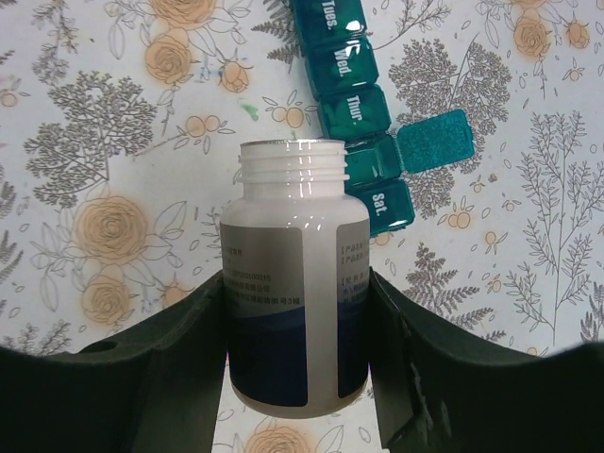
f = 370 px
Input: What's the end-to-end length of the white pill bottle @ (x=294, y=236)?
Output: 8.5 cm
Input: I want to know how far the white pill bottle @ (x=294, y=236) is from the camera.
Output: 10.5 cm
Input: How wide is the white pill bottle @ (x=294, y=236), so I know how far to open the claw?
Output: 4.6 cm
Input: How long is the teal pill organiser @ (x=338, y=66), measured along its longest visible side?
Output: 4.0 cm
